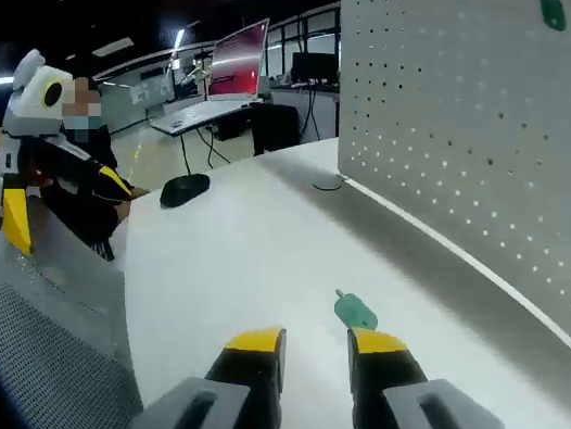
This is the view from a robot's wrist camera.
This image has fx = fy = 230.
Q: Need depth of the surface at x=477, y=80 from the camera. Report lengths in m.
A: 0.136 m
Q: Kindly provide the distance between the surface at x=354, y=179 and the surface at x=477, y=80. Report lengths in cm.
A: 25.5 cm
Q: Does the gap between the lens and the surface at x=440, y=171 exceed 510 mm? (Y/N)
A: N
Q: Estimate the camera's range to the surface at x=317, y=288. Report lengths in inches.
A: 8.6 in
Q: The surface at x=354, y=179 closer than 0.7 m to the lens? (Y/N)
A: Y
